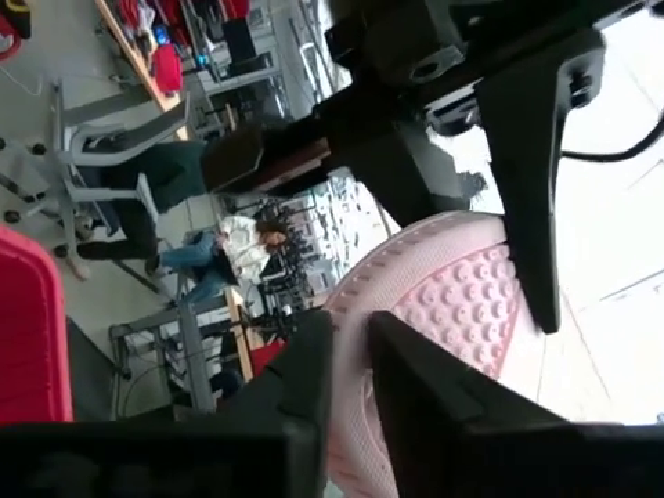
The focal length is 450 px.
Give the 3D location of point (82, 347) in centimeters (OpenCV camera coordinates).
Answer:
(-131.3, 52.1, 225.3)

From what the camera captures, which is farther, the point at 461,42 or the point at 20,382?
the point at 20,382

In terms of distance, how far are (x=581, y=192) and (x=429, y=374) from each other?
11.011ft

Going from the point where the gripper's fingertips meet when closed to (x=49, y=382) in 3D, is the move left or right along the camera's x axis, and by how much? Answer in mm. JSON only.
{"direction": "left", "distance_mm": 303}

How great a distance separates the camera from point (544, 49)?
4.91 inches

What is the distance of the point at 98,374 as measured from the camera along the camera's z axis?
2.32 m

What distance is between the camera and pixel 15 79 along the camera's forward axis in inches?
88.32

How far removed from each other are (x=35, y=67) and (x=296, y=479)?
3.14 m

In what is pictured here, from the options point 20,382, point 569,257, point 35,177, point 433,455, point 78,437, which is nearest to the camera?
point 78,437

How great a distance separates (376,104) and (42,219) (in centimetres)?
252.5

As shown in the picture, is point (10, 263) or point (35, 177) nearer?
point (10, 263)

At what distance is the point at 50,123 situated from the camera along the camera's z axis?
2300 millimetres

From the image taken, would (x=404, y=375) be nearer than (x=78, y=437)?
No

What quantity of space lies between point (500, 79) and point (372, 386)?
0.09 m

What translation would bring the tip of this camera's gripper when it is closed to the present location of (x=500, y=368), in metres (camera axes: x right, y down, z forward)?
(0.041, 0.013, 0.014)

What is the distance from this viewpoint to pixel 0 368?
17.77 inches

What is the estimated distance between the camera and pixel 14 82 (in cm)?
222.7

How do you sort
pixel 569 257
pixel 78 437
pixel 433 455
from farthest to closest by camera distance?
1. pixel 569 257
2. pixel 433 455
3. pixel 78 437

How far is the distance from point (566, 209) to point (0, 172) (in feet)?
11.00

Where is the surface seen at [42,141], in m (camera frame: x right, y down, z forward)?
(-1.559, -0.576, 2.295)

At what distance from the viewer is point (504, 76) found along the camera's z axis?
4.98 inches

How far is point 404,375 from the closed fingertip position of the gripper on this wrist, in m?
0.03

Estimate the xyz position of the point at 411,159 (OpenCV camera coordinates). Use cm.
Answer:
(2.5, -2.8, 14.4)

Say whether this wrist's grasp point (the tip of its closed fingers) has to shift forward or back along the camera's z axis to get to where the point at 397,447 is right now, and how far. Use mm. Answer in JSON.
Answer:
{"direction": "back", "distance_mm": 27}

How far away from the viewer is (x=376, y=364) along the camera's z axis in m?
0.09

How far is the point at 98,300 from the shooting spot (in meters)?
2.55

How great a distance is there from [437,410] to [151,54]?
2757mm
